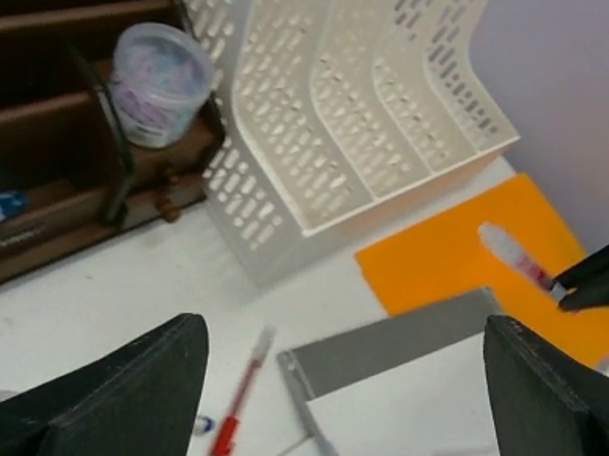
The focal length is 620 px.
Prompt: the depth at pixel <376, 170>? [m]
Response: 0.586

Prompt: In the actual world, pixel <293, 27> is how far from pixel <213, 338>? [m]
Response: 0.251

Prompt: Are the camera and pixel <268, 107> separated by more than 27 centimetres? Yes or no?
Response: yes

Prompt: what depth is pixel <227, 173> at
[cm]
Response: 48.4

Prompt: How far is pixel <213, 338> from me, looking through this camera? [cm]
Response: 46.5

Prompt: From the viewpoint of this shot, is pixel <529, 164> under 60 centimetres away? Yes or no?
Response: no

